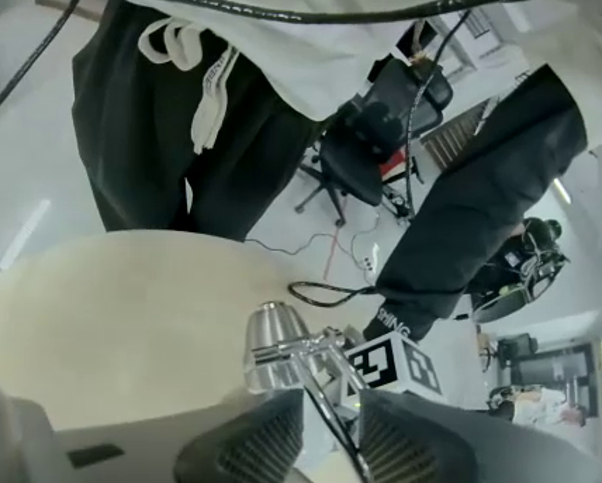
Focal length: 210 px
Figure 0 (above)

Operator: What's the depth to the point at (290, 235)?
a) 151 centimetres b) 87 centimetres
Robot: a
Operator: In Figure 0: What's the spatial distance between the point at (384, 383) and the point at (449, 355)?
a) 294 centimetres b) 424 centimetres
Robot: a
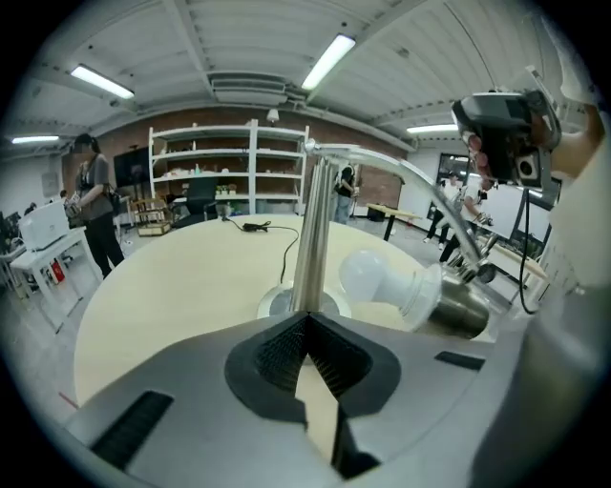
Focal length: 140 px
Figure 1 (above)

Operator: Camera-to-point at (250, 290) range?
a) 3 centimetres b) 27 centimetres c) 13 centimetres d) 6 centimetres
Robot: b
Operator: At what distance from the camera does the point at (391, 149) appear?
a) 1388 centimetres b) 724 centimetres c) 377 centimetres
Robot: c
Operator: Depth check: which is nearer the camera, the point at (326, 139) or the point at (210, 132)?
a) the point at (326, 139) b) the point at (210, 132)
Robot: b
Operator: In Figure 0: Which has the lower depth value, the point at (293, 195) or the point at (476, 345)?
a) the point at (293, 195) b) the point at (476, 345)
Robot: a
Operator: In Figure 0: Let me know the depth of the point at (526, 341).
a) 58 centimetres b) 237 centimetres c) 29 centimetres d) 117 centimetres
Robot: b
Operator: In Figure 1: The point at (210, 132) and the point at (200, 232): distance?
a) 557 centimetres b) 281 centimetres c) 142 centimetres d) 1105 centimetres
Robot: b
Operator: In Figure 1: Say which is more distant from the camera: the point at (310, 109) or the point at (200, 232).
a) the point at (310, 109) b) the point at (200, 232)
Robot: a
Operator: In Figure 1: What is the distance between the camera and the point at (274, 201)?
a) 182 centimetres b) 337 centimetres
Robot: b
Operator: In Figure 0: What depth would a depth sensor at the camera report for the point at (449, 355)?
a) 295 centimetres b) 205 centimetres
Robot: b
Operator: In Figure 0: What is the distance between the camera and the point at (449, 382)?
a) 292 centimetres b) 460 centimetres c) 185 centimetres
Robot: c
